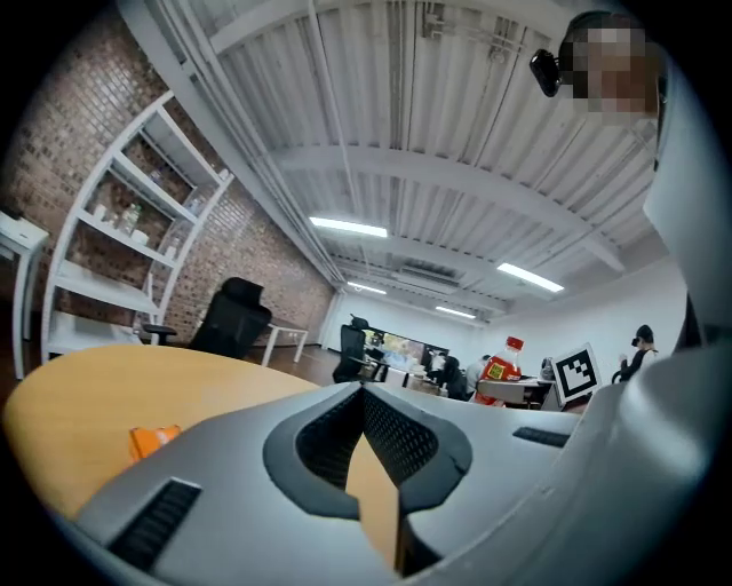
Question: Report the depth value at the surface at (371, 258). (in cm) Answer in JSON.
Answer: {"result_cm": 423.8}

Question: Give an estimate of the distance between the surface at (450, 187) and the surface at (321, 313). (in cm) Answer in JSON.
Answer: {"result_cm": 497.6}

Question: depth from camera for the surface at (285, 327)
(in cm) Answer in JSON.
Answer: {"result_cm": 260.1}

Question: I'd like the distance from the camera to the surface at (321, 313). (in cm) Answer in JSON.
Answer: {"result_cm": 556.2}

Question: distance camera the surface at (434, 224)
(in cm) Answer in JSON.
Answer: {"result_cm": 244.9}

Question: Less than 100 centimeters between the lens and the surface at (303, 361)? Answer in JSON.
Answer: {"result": false}

